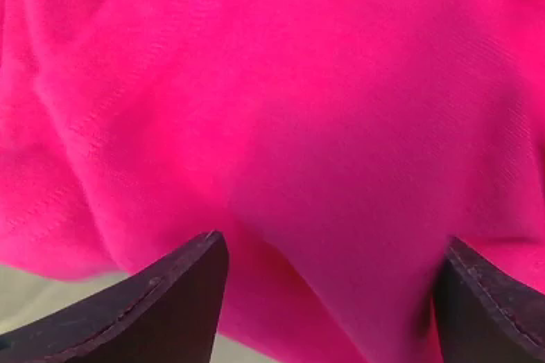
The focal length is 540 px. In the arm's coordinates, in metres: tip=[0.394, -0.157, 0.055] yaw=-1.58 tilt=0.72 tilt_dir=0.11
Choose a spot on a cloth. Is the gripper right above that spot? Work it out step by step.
Cloth: at (341, 57)
Going straight down, the gripper lands at: (326, 242)
Offset right in the image: about 0.006 m
Offset up in the image: about 0.049 m
Image right, in the arm's axes = (cos(yaw), sin(yaw)) = (cos(-1.58), sin(-1.58)) = (-0.009, -1.000)
Image up, in the arm's axes = (-sin(yaw), cos(yaw)) = (1.000, -0.009)
Move = offset right * image right + offset up * image up = 0.006 * (-0.009, -1.000) + 0.049 * (1.000, -0.009) = (0.049, -0.006) m
Target = tip + move = (0.394, -0.157) + (0.049, -0.006) = (0.443, -0.163) m
Distance to move = sqrt(0.049^2 + (-0.006)^2) = 0.049 m
Lined up (within 0.02 m)? 0.049 >= 0.02, so no
